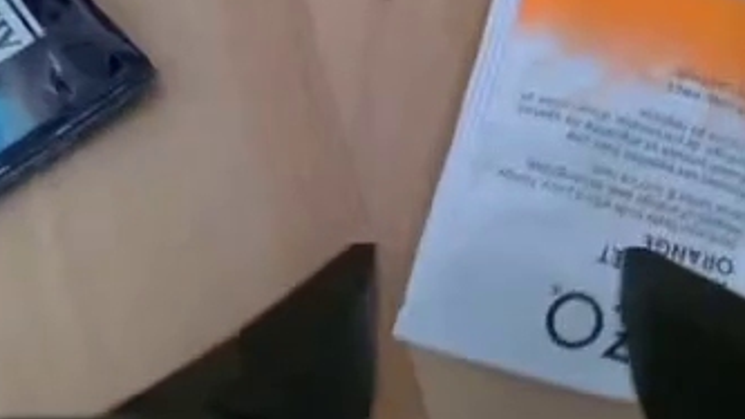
Which image direction, left or right, takes a centred tool away from the white-and-orange tea packet at (x=627, y=128)?
[A] left
[B] right

A

Left or right: which direction should I push the white-and-orange tea packet at (x=627, y=128) to close its gap with the photo's centre line?
[A] right
[B] left

B

